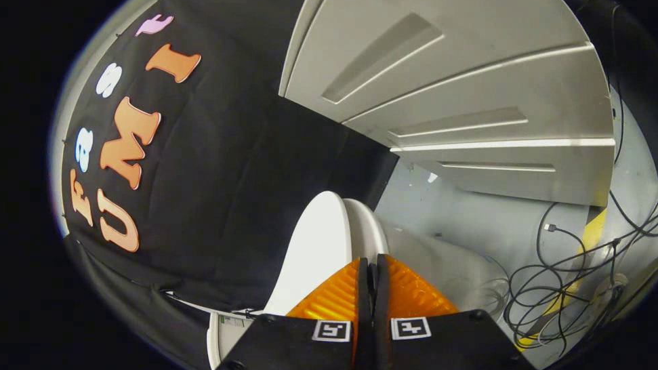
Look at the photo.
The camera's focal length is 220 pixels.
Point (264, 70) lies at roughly 70 cm from the camera.
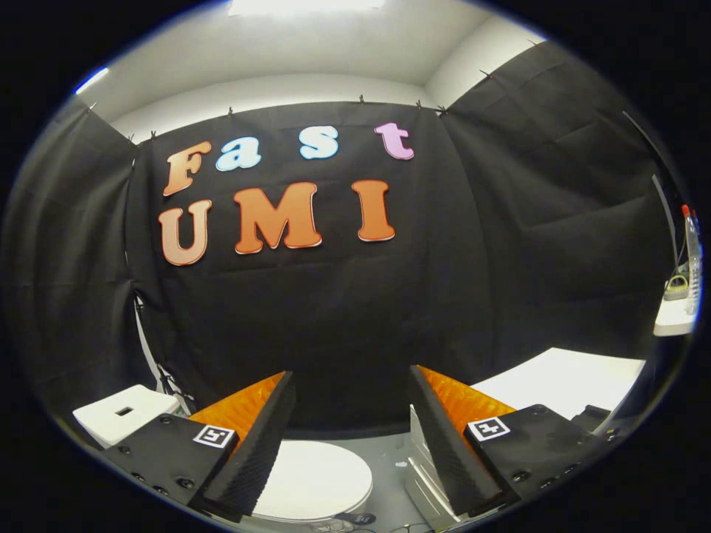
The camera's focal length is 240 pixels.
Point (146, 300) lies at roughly 101 cm from the camera.
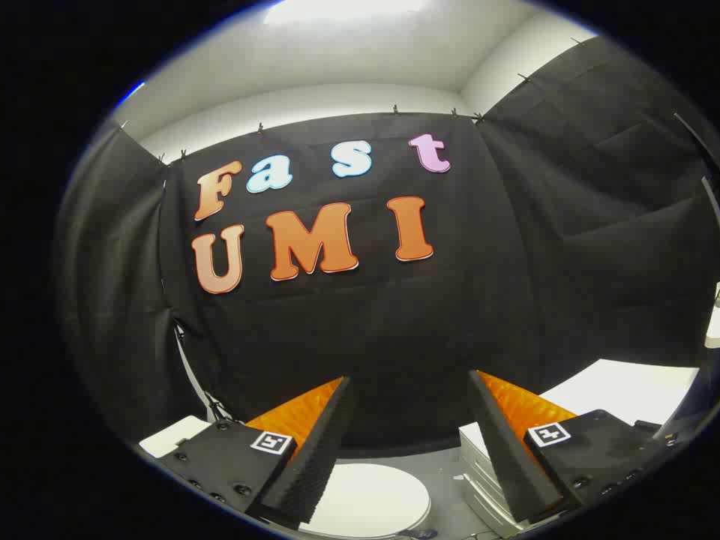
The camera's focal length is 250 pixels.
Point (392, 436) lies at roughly 100 cm from the camera.
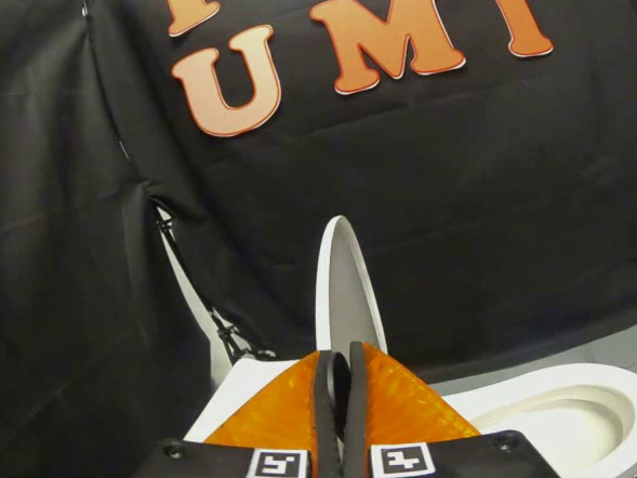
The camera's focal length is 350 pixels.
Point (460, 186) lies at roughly 99 cm from the camera.
